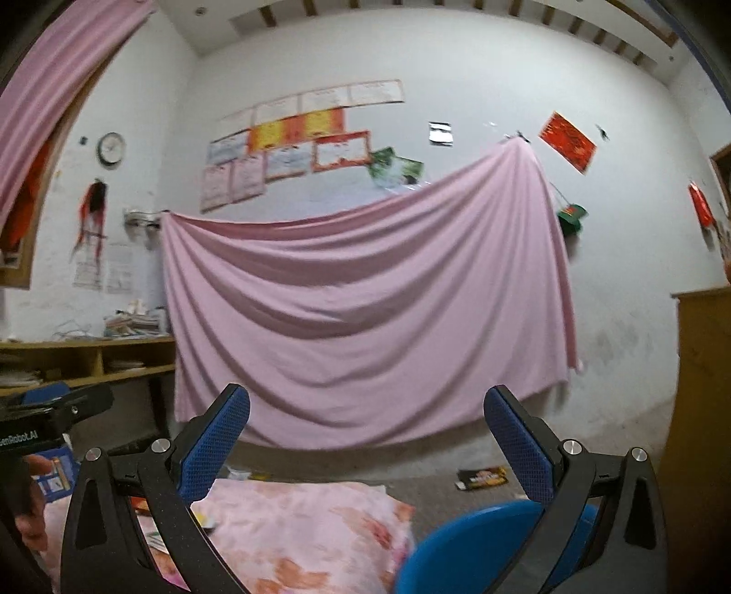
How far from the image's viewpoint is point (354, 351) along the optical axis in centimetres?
106.5

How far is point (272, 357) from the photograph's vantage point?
108.0 centimetres

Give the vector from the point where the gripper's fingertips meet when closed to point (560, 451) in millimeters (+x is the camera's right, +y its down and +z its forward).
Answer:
(60, 9, -67)

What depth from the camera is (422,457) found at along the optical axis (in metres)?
1.06

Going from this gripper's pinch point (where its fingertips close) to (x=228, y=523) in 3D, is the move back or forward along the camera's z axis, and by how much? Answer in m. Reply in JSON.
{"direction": "forward", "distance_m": 0.108}

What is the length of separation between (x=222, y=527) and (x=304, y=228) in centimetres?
105.7

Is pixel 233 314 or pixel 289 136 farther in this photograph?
pixel 289 136

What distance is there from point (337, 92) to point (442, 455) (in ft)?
6.15

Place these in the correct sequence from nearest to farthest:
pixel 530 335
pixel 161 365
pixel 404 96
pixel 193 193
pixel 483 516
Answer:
pixel 483 516
pixel 530 335
pixel 161 365
pixel 404 96
pixel 193 193

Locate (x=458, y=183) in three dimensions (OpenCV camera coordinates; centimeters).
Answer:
(40.3, -51.3, 106.5)

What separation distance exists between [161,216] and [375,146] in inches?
45.81

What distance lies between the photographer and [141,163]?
1136 mm

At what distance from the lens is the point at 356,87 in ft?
3.95

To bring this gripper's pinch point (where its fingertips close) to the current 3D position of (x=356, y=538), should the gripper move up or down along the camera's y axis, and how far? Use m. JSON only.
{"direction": "down", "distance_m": 0.215}

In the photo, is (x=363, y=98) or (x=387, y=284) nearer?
(x=387, y=284)

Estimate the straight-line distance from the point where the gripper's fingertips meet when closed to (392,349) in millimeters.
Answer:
936

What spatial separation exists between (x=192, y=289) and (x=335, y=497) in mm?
1146

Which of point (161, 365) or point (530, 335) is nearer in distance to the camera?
point (530, 335)

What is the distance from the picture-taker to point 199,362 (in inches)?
41.91

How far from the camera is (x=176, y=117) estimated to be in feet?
4.47

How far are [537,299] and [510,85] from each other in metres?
1.29

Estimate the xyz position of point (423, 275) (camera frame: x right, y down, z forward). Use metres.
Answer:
(0.229, -0.111, 1.048)

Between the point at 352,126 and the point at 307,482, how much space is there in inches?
67.14

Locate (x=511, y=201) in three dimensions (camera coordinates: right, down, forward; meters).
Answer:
(0.635, -0.439, 1.024)

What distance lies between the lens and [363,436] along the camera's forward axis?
38.86 inches

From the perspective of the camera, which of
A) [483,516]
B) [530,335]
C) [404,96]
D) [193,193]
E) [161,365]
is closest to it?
[483,516]

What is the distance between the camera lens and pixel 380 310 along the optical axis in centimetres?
106.3
